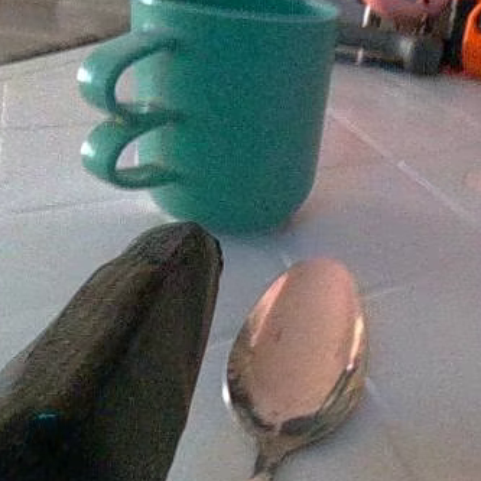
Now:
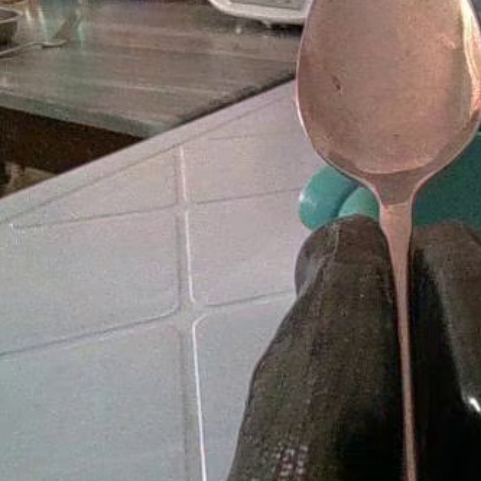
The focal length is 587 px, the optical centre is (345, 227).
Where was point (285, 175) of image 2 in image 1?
hidden
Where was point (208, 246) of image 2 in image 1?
[21, 163]
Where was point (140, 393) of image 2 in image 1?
out of view
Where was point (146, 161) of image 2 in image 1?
out of view
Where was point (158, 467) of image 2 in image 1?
out of view
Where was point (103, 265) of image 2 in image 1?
out of view
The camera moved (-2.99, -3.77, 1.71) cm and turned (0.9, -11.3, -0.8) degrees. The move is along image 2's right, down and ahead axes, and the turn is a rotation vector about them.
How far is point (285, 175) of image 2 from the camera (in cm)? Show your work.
Same point in image 1: hidden, so can't triangulate
Depth ≈ 37.7 cm
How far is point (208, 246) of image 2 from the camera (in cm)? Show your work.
Same point in image 1: (21, 163)
Lens distortion: small
With the camera's turn undone = (21, 163) rotated by (-0.9, 11.3, 0.8) degrees = (160, 174)
Disparity in y = 174 - 246 = -72 px
Pixels from centre = 174 - 227 = -53 px
Depth = (focal length × move down - pixels from centre × move ahead) / disparity = (587 × (-3.77) - (-53) × 1.71) / (-72) = (-2212.99 - (-90.63)) / (-72) = -2122.36 / (-72) = 29.5 cm
